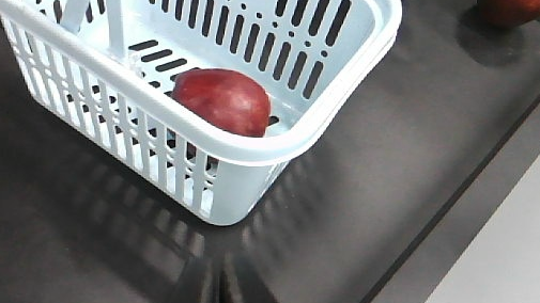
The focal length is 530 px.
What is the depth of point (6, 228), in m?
0.404
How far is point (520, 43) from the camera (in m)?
0.591
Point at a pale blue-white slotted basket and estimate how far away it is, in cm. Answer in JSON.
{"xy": [318, 134], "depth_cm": 31.2}
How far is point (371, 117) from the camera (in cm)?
50.6
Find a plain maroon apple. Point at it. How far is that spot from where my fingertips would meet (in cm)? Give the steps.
Where the fingertips would meet: at (220, 294), depth ≈ 12.0 cm
Plain maroon apple: at (221, 100), depth ≈ 40.1 cm
Forward = object depth − fingertip depth = 40.1 − 12.0 = 28.1 cm
Right of the fingertips ≈ 0.1 cm
Down from the fingertips ≈ -7.7 cm
Straight-line distance = √(forward² + right² + down²) = √(28.1² + 0.1² + (-7.7)²) = 29.1 cm
